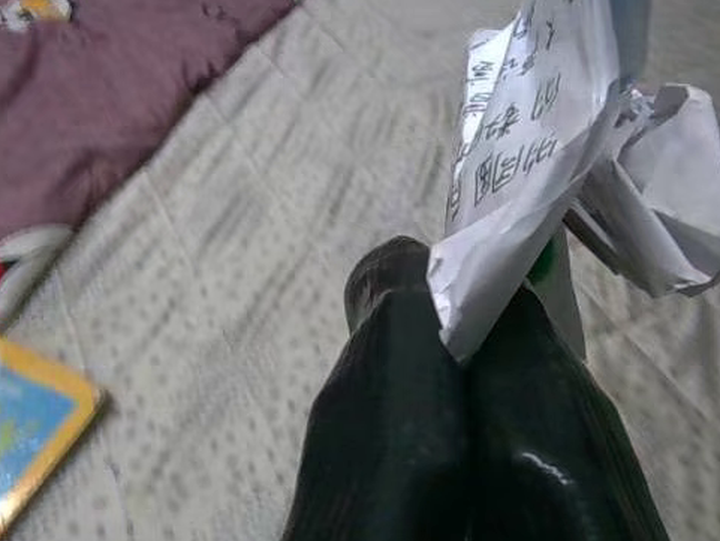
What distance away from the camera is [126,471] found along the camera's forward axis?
0.400 m

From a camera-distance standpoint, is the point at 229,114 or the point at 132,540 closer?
the point at 132,540

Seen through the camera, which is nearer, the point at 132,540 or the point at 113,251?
the point at 132,540

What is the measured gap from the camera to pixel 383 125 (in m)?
0.644

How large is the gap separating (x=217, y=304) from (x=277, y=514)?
6.69 inches

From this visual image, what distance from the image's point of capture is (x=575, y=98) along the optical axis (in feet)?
0.217

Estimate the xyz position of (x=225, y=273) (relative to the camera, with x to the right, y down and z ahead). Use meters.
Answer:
(-0.110, 0.002, 0.504)

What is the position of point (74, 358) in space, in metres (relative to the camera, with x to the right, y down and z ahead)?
(-0.205, 0.063, 0.449)

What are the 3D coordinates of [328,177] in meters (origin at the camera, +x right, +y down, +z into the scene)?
(-0.030, -0.090, 0.585)

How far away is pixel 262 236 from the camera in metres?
0.532

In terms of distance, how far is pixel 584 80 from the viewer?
0.066 meters

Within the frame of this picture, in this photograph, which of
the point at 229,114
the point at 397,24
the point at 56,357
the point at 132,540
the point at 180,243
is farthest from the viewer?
the point at 397,24

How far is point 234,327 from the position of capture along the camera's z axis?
1.546 ft

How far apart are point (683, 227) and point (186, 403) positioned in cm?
40.0

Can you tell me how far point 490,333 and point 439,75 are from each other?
695 millimetres

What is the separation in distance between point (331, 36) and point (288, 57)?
76mm

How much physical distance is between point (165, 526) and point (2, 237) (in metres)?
0.261

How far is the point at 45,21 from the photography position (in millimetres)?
704

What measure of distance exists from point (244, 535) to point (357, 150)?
1.228 feet

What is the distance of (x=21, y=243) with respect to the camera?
0.482 metres

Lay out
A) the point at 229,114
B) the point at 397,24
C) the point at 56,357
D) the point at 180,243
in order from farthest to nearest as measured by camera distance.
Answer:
the point at 397,24
the point at 229,114
the point at 180,243
the point at 56,357

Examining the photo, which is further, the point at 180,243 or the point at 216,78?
the point at 216,78

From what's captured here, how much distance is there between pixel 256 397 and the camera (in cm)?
43.5
